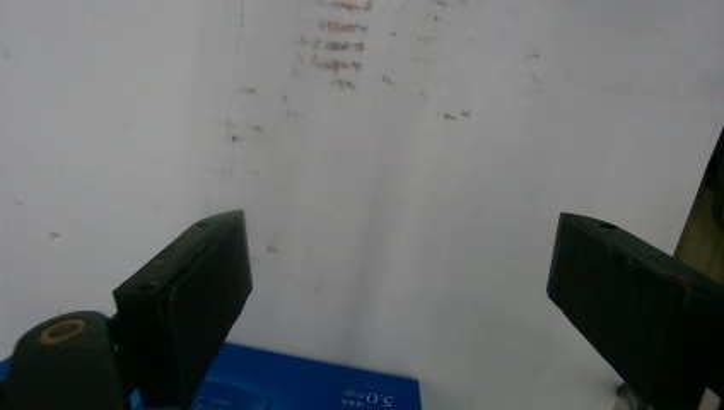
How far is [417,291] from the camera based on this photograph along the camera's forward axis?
0.819 feet

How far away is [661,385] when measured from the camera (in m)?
0.063

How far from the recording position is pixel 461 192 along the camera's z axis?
0.237 m

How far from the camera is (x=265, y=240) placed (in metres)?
0.250

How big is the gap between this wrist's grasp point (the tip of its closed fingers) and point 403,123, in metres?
0.132

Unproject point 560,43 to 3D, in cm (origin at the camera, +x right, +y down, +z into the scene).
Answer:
(11.8, -9.6, 21.9)

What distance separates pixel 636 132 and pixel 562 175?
50 millimetres

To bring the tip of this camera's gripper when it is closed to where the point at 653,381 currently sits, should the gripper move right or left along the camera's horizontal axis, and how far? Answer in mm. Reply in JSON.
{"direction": "right", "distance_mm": 41}

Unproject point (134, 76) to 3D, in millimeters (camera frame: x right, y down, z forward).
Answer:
(-146, -83, 235)

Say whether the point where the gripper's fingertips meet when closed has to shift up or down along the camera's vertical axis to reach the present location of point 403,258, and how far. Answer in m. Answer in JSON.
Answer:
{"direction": "down", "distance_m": 0.028}

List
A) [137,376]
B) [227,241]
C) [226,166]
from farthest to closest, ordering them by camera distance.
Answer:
[226,166], [227,241], [137,376]

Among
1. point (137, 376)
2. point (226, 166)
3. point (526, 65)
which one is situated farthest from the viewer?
point (226, 166)

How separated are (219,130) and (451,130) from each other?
14.8 centimetres

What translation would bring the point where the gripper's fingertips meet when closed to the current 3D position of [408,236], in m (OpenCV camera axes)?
(0.021, 0.013, 0.130)

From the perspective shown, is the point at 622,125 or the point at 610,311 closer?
the point at 610,311

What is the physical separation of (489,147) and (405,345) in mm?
145

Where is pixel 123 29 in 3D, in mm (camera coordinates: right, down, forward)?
(-150, -110, 231)

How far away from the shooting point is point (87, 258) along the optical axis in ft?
0.855

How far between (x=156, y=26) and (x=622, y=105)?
0.954 feet

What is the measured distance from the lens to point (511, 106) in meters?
0.226

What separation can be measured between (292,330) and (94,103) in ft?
0.657

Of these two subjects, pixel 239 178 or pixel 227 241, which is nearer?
pixel 227 241

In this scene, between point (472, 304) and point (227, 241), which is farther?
point (472, 304)

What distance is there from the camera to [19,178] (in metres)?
0.253

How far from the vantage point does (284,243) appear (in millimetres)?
249

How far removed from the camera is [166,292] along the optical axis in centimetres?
6.1

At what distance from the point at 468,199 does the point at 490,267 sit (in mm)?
49
